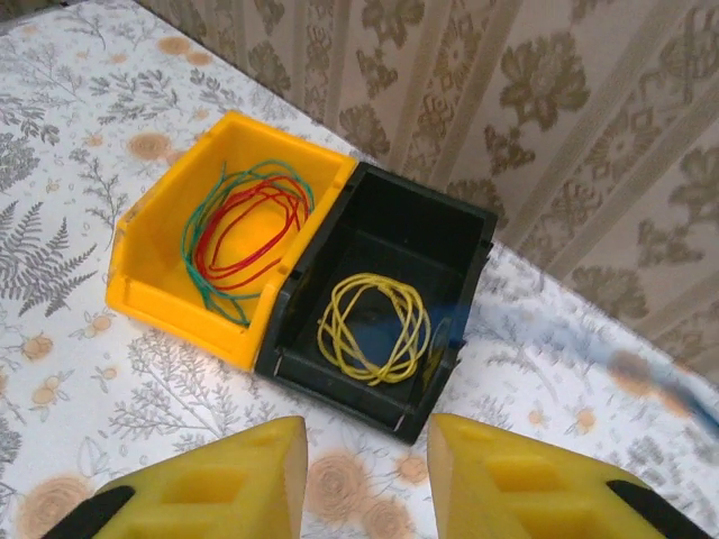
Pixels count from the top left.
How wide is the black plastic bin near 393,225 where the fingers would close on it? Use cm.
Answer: That'd be about 11.8cm.
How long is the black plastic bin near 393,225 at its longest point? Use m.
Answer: It's 0.181m long.
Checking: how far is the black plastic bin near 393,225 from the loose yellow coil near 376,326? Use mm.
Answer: I'd say 92mm.
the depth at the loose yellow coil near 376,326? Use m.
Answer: It's about 0.362m away.
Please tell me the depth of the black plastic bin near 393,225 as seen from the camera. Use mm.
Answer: I'd say 391mm.
